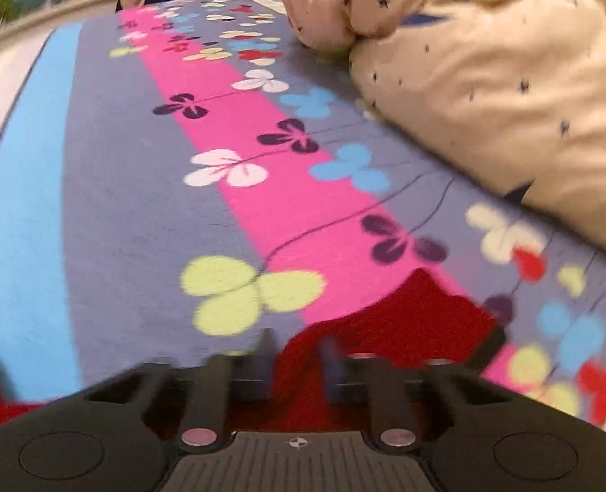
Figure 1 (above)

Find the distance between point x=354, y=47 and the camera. about 36.3 centimeters
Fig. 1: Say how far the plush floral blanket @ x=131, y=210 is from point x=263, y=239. about 9.7 centimeters
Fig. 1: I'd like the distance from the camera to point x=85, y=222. about 20.0 centimeters
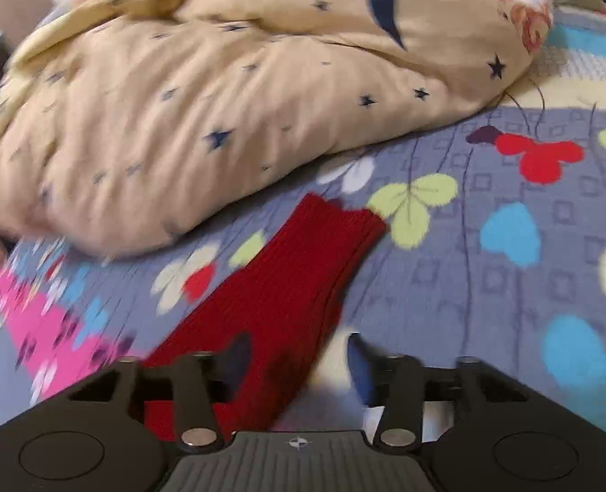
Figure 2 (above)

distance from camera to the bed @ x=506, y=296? about 15.0 centimeters
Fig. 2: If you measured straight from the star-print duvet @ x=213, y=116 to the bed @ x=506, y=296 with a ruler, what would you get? about 24.5 centimeters
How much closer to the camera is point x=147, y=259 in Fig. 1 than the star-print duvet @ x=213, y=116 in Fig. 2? 6.8 centimeters
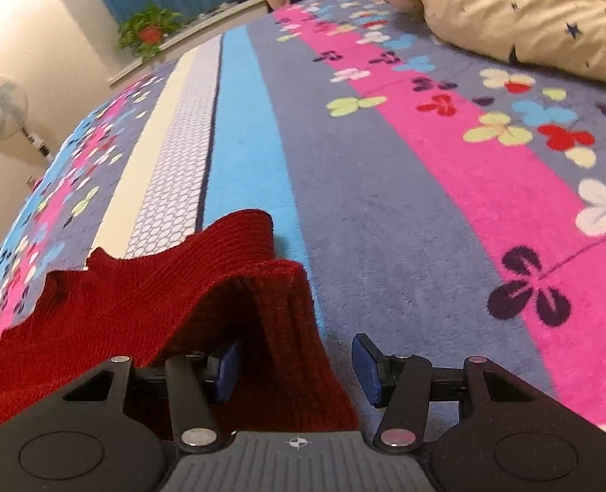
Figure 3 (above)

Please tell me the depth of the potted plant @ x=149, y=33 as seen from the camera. about 160.5 centimeters
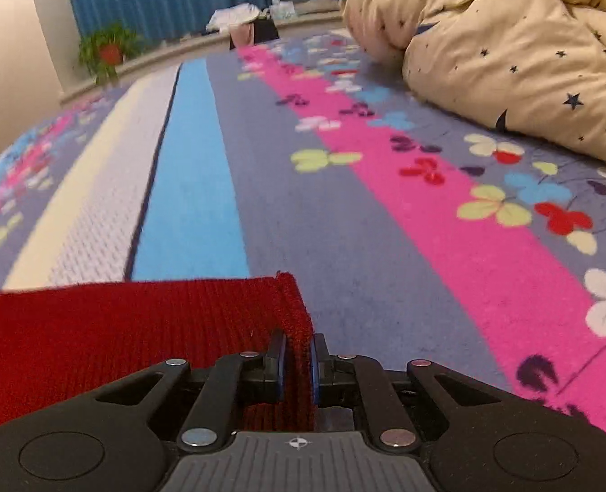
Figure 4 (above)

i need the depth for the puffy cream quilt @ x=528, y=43 about 29.6 centimeters
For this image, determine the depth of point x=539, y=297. about 19.2 centimeters
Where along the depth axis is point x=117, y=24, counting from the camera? about 148.7 centimeters
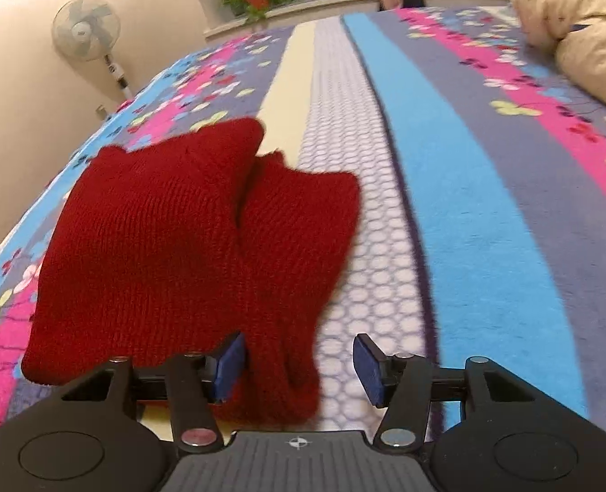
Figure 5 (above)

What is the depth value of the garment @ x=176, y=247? about 20.9 centimeters
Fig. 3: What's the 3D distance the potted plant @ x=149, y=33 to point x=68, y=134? about 81.9 centimeters
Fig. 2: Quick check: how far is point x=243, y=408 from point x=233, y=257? about 15.3 centimeters
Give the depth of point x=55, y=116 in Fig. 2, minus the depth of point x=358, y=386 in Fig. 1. 18.7 centimeters
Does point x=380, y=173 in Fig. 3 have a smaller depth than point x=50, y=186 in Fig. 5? yes
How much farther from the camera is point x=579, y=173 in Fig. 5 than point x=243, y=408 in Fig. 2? 12.8 centimeters
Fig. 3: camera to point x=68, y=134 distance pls about 170.6 centimeters
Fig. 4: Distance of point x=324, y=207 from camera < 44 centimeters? yes
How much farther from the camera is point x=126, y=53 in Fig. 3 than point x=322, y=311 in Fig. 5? 153.2 centimeters
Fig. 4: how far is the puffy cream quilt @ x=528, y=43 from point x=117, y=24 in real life about 213.5 centimeters
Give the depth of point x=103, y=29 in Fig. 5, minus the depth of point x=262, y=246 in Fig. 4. 109.4 centimeters
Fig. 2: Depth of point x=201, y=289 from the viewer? about 27.3 centimeters
